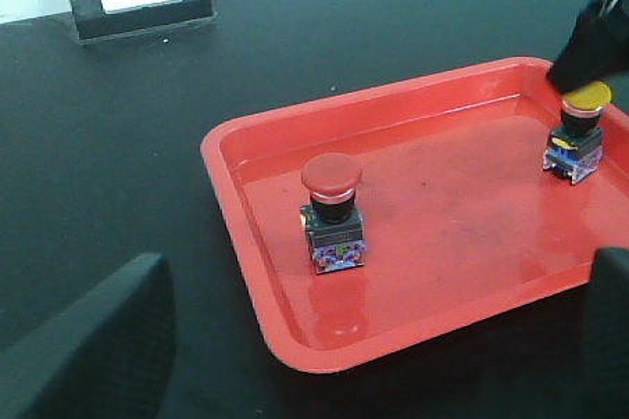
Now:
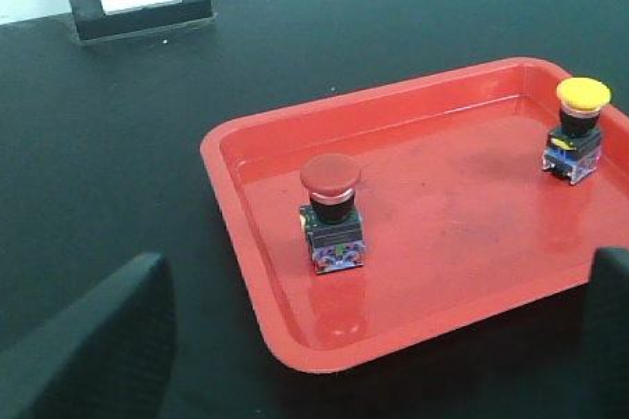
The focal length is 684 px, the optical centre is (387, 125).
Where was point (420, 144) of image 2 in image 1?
[420, 144]
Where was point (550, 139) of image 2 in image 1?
[551, 139]
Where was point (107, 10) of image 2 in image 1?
[107, 9]
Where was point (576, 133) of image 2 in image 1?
[578, 133]
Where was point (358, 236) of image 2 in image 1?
[359, 236]
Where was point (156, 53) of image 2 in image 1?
[156, 52]
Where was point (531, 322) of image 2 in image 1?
[531, 322]
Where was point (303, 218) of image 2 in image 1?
[303, 218]
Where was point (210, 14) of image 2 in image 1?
[210, 13]
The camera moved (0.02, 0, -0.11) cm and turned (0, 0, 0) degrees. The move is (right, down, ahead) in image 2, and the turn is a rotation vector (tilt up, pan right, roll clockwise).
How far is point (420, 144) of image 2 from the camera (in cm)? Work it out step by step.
In image 1: (420, 144)
Lens distortion: small
With the camera's turn undone = (420, 144) rotated by (0, 0, 0) degrees = (420, 144)
Parallax in x = 420 − 420 = 0 px, too small to triangulate
Estimated depth ≈ 58.6 cm
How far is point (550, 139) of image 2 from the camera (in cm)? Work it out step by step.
In image 1: (551, 139)
Lens distortion: small
With the camera's turn undone = (551, 139) rotated by (0, 0, 0) degrees = (551, 139)
Parallax in x = 551 − 550 = 1 px, too small to triangulate
Estimated depth ≈ 53.0 cm
